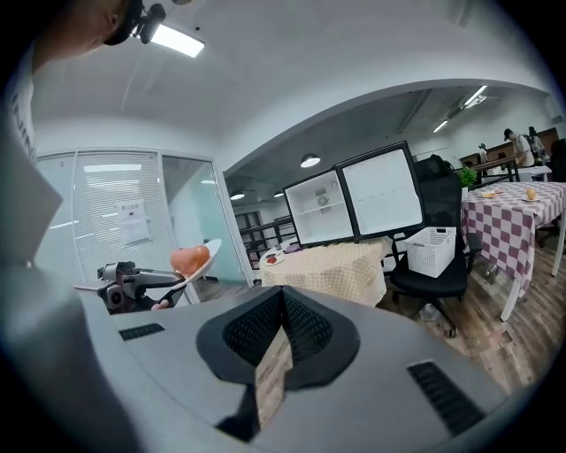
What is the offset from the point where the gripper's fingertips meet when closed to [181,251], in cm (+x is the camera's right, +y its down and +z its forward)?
(-17.9, -0.4, 9.9)

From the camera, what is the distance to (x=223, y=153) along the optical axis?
6.752 ft

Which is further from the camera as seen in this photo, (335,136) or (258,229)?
(335,136)

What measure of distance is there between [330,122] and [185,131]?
276.1cm

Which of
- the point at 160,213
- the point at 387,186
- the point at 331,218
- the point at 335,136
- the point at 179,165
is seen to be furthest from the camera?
the point at 335,136

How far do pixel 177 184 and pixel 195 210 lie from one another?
2.128 ft

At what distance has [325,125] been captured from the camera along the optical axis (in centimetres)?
246.1

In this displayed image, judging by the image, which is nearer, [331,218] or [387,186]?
[387,186]

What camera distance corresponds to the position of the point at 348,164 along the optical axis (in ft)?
1.979

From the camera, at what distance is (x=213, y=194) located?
2.031 m

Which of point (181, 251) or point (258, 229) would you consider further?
point (258, 229)

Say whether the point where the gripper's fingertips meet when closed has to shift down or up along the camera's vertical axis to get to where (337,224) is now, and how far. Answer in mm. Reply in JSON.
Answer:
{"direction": "up", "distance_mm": 54}

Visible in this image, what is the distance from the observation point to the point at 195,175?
2.110 m

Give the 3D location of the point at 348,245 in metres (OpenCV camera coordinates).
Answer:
(0.361, 0.119, 0.711)

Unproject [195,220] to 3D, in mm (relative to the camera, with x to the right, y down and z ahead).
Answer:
(-1791, -76, 2420)

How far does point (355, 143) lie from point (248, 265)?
3.849 metres

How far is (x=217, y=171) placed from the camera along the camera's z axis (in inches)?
78.28

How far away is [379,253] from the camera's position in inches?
22.33

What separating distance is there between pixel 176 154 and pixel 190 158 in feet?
0.749

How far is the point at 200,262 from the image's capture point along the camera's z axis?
0.192 m

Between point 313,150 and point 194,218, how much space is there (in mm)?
3384

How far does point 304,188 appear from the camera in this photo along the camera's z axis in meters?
0.919

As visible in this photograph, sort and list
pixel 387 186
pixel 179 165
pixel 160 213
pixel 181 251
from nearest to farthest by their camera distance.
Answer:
pixel 181 251
pixel 387 186
pixel 160 213
pixel 179 165

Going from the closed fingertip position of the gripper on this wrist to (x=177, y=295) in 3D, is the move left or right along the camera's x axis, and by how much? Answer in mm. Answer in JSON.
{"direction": "left", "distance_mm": 168}

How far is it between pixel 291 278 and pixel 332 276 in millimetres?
195

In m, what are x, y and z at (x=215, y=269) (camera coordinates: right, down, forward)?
(-1.374, 0.896, 2.418)

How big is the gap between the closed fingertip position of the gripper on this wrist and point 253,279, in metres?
2.264
